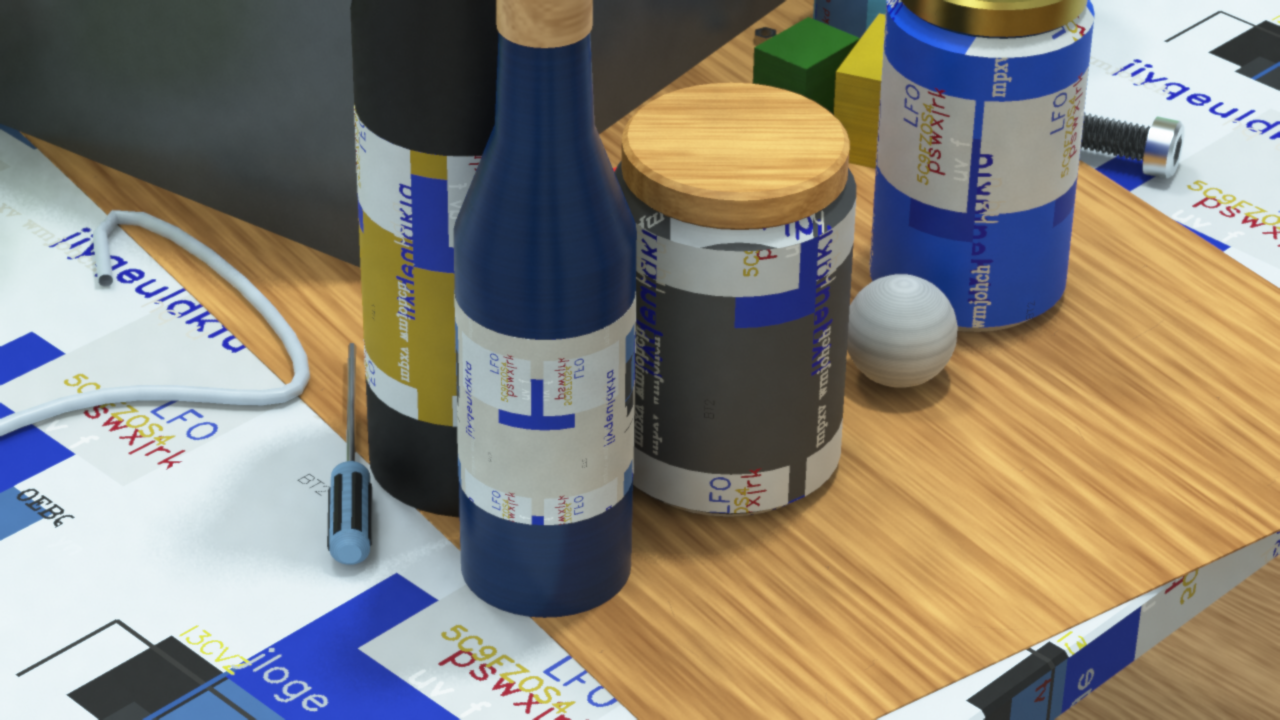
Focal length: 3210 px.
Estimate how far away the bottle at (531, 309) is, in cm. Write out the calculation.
True span ~ 5.9 cm
Endpoints: (455, 309), (635, 309)
Span in the image = 635 - 455 = 180 px
Depth = focal length * true span / span in the image = 3210 * 5.9 / 180 = 105.2 cm
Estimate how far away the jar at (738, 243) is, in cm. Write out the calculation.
True span ~ 15.3 cm
Endpoints: (729, 83), (755, 513)
Span in the image = sqrt((755 - 729)**2 + (513 - 83)**2) = 431 px
Depth = focal length * true span / span in the image = 3210 * 15.3 / 431 = 114.0 cm
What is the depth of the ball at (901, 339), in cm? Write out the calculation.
True span ~ 4.2 cm
Endpoints: (899, 387), (906, 275)
Span in the image = sqrt((906 - 899)**2 + (387 - 275)**2) = 112 px
Depth = focal length * true span / span in the image = 3210 * 4.2 / 112 = 120.4 cm
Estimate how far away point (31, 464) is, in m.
1.173
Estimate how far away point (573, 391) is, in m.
1.050
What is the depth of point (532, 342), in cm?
103.8
